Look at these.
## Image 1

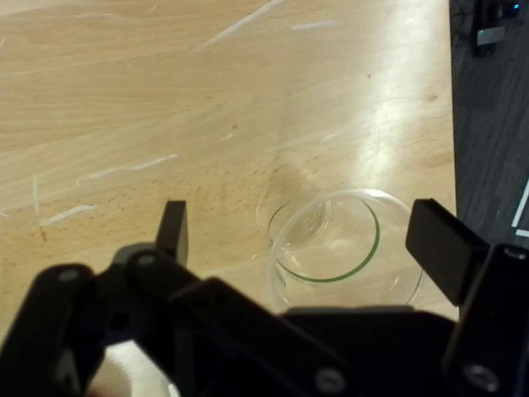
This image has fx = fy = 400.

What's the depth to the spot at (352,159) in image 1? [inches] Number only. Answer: 12.2
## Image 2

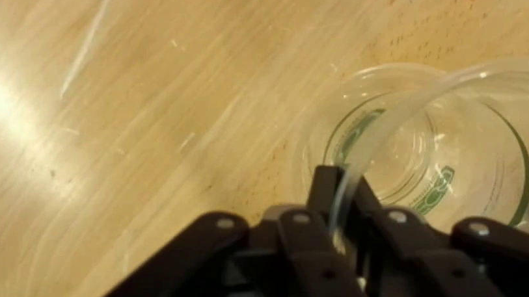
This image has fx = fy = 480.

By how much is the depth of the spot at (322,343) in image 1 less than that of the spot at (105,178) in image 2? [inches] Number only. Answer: 9.1
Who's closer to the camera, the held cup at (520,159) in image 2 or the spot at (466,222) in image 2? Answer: spot at (466,222) in image 2
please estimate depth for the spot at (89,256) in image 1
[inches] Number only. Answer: 11.5
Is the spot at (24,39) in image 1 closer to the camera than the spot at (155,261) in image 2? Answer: nope
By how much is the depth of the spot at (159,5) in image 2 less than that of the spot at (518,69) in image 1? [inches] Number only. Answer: 41.1
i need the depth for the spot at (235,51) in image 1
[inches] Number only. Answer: 11.0
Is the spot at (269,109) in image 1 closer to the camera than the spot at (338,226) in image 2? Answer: nope
